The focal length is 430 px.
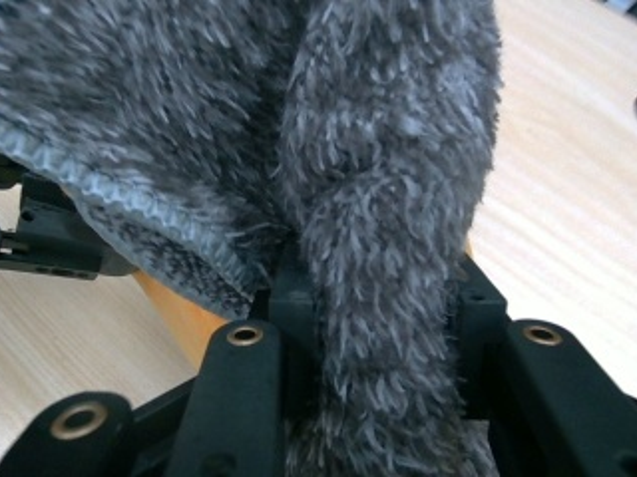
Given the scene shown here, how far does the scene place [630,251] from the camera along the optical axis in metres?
0.246

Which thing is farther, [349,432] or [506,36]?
[506,36]

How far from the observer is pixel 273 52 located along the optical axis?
91 mm

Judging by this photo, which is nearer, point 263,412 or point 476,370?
point 263,412

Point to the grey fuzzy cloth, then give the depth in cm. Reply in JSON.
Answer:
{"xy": [357, 169], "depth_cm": 7.9}

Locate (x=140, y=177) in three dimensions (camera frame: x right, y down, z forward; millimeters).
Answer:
(-35, -12, 86)

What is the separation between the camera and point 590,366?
0.064 metres

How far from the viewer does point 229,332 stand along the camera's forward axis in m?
0.075

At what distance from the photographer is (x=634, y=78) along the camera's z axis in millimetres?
311

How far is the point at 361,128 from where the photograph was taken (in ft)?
0.254

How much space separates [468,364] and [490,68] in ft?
0.174

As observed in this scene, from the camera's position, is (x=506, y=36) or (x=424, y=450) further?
(x=506, y=36)

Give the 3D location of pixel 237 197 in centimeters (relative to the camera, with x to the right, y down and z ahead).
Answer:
(-1.8, -0.9, 9.7)

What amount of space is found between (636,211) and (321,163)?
262 mm

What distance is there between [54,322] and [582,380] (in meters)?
0.217

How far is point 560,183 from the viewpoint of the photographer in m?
0.263

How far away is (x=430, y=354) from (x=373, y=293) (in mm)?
15

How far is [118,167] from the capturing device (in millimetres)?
85
